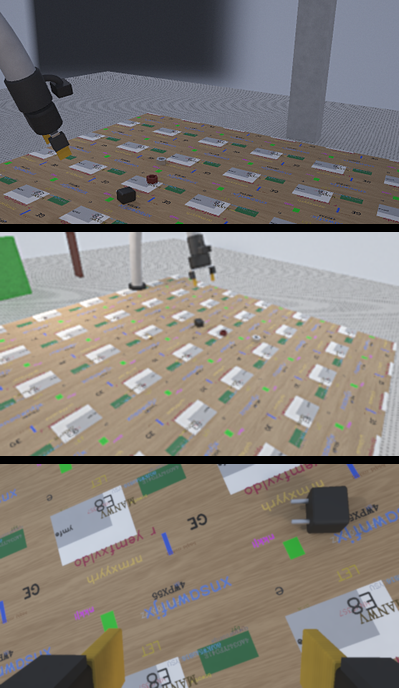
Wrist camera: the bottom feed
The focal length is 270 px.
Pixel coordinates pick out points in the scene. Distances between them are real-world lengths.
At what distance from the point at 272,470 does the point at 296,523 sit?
6.5 cm

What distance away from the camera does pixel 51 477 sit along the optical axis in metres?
0.300

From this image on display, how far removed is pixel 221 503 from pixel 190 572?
0.247 feet

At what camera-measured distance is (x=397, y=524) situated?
231 millimetres

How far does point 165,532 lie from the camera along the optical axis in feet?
0.868

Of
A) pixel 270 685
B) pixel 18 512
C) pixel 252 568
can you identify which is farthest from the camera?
pixel 18 512

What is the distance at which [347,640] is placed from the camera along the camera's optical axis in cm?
22.0

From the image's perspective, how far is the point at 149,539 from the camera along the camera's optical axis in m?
0.266

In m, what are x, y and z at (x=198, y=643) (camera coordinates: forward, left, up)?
(0.239, 0.001, -0.060)

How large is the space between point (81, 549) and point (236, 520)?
0.529 ft

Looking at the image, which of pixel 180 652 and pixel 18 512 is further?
pixel 18 512

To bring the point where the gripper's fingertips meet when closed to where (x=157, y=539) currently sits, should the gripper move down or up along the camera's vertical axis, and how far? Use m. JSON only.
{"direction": "up", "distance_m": 0.072}

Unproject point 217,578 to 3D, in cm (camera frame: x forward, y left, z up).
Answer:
(24.7, -1.6, -0.3)

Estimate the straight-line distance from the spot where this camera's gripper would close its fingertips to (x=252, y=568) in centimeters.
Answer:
14.0

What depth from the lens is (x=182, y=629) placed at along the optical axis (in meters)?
0.243

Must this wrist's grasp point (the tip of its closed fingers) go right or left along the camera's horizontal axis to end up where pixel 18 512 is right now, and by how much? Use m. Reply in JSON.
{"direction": "left", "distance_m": 0.207}

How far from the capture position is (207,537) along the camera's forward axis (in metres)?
0.257

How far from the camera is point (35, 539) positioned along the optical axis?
0.943ft

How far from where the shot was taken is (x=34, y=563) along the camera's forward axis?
0.282 metres

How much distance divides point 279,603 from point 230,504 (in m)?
0.105

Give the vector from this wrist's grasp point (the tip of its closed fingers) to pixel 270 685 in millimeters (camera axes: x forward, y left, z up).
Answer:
(105, -54, -56)

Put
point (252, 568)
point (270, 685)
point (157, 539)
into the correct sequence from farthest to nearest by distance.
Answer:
point (157, 539) > point (252, 568) > point (270, 685)

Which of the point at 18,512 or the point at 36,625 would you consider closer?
the point at 36,625

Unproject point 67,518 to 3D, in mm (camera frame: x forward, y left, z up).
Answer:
(286, 142, 61)

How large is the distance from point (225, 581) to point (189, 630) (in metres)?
0.055

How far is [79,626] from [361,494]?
11.49 inches

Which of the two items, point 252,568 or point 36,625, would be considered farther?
point 36,625
